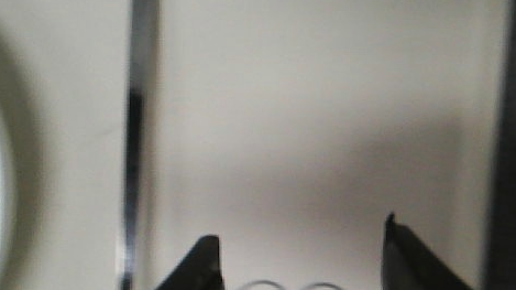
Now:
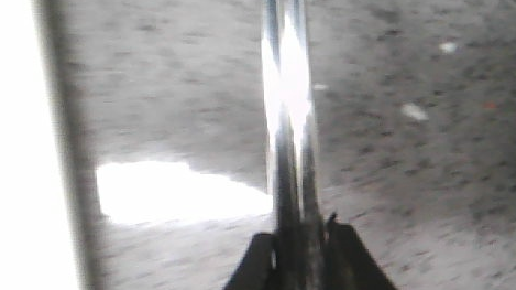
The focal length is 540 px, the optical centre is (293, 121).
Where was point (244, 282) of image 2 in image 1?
on the gripper
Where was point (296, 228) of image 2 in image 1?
moved
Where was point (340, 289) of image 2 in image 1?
on the gripper
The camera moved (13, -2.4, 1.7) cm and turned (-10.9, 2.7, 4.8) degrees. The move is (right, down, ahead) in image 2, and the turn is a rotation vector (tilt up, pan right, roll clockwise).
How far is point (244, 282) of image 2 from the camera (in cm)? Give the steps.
Same point in image 1: it moves with the camera, so can't triangulate
Estimated depth ≈ 9.0 cm
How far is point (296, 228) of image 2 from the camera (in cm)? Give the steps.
Same point in image 1: it moved, so can't triangulate
Estimated depth ≈ 11.3 cm
